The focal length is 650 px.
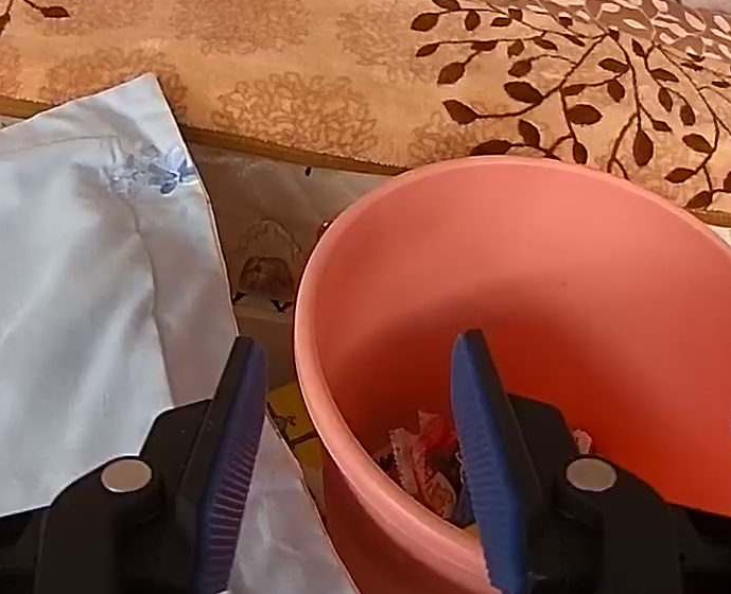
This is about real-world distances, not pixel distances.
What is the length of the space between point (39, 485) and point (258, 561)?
0.085 m

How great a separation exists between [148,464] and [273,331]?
0.429 metres

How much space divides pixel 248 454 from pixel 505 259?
0.279 metres

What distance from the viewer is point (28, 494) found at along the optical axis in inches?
8.28

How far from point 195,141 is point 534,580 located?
15.05 inches

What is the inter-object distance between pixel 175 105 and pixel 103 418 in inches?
9.12

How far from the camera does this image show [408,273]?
34.1 centimetres

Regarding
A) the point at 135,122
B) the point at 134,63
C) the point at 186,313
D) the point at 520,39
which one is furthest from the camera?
the point at 520,39

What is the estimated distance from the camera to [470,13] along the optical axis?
46.1 cm

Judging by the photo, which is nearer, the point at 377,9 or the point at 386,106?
the point at 386,106

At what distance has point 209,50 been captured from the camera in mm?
404

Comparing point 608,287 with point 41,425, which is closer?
point 41,425

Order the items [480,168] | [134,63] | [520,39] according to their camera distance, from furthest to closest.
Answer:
[520,39] > [134,63] > [480,168]

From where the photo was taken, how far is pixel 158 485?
0.275 feet

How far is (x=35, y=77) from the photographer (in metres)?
0.384

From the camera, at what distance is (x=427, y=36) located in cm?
44.2

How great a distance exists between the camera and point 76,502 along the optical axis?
7.8cm

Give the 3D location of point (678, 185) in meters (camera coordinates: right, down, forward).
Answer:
(0.216, -0.070, 0.409)

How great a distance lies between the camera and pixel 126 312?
0.263 metres

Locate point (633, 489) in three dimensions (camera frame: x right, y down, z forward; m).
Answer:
(0.035, 0.026, 0.079)

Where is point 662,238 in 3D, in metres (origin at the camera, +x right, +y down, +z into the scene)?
(0.157, -0.027, 0.321)

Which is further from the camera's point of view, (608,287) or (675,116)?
(675,116)

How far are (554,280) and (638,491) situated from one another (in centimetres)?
30.2
